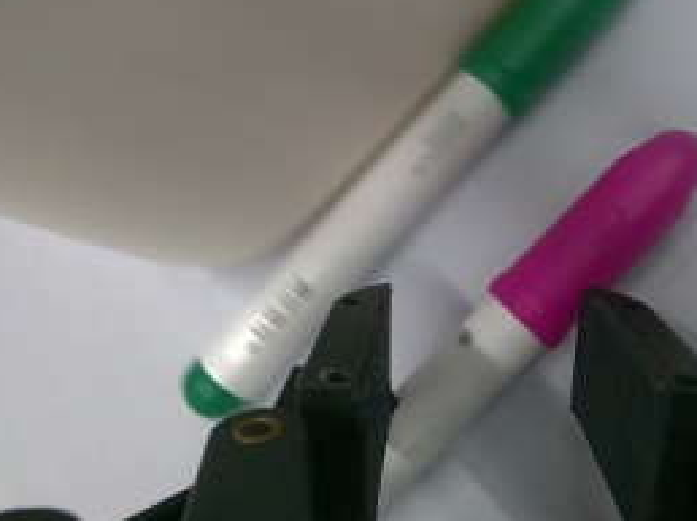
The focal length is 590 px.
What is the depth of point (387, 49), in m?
0.102
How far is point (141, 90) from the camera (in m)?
0.073
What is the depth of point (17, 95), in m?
0.064
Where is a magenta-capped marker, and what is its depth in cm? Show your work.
Position in the image: (620, 217)
Endpoints: (579, 199), (638, 258)
Apparent span = sqrt((638 - 579)^2 + (258 - 199)^2) = 83 px
Real span ≈ 1.6 cm
Distance = focal length * real span / apparent span = 590 * 1.6 / 83 = 11.4 cm
